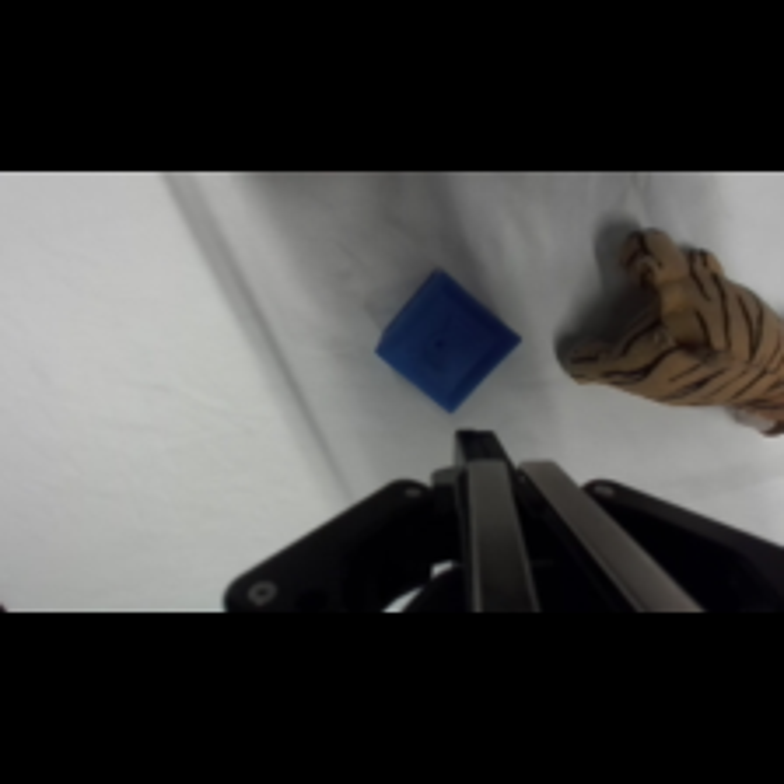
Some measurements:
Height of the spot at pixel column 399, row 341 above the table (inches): 2.0
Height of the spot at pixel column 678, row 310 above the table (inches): 2.7
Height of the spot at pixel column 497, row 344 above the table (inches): 1.9
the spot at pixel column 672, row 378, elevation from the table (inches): 2.7
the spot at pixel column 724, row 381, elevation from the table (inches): 2.7
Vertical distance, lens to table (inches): 10.7
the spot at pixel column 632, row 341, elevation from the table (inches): 2.2
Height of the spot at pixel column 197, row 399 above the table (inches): 0.0
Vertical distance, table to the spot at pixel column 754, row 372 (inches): 2.7
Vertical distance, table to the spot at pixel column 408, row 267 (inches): 0.0
